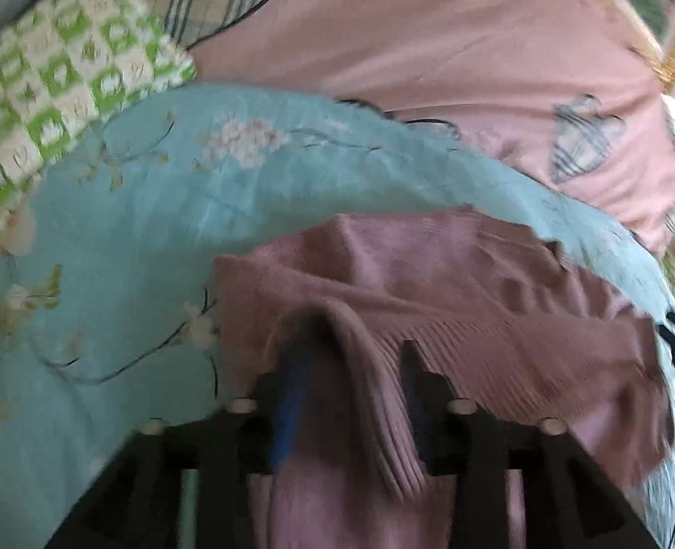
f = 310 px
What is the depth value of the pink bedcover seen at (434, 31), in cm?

26.9 centimeters, roughly.

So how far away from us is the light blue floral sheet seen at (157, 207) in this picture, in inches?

Depth: 7.7 inches.

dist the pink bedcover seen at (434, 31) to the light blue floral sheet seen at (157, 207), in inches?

Around 13.6 inches, point to point.

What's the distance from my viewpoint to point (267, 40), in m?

The camera is 0.265 meters from point (267, 40).

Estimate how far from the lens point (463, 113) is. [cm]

The camera is 33.3 centimeters from point (463, 113).

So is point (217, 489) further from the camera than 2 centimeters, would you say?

yes

